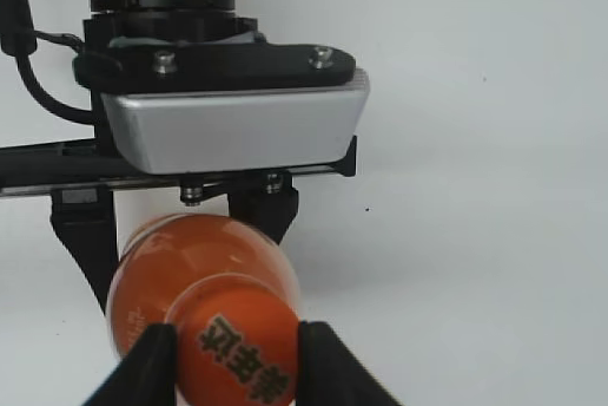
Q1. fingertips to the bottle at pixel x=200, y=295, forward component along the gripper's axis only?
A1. 0.005 m.

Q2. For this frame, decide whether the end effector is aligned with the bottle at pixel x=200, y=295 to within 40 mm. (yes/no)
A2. Yes.

